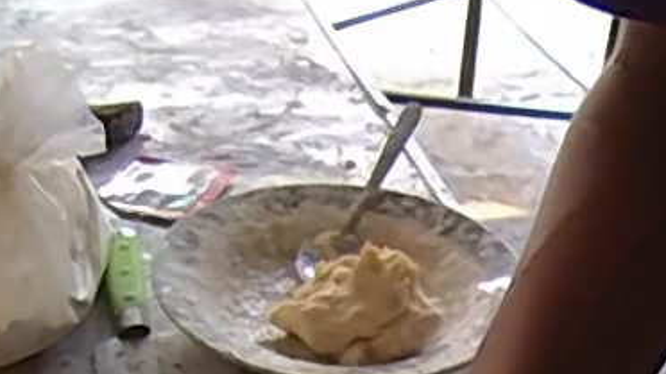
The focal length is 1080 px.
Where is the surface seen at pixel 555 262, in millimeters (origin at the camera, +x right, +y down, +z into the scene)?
(78, 26, 377)

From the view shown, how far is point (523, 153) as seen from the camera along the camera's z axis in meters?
2.424

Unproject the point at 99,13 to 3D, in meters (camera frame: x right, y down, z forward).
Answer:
(-0.226, -0.168, 1.044)

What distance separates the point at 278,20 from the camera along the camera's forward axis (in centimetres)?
106.4

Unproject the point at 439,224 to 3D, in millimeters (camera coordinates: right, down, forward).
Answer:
(65, 23, 660)

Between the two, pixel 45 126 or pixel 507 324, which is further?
pixel 45 126

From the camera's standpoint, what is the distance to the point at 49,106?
0.457 metres

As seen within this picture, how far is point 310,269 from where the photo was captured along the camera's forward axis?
0.635 m

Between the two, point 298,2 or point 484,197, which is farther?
point 484,197

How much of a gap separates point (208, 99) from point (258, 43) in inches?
5.70

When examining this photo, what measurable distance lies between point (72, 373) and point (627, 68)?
1.059 feet

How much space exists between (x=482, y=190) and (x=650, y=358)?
1.849m

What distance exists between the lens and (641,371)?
37.6 centimetres

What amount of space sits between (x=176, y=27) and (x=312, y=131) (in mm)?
249

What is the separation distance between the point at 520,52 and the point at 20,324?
7.332 ft

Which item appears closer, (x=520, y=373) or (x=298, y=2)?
(x=520, y=373)

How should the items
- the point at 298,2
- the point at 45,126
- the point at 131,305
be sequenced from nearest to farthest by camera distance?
the point at 45,126 → the point at 131,305 → the point at 298,2

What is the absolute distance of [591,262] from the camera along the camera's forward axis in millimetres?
373

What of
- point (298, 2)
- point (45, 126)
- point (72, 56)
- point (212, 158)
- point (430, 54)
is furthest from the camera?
point (430, 54)

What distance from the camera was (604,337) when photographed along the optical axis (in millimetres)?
368

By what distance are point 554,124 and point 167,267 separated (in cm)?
204.1

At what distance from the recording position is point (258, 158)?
803 millimetres

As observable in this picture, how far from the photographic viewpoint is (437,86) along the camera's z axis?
268.6 cm
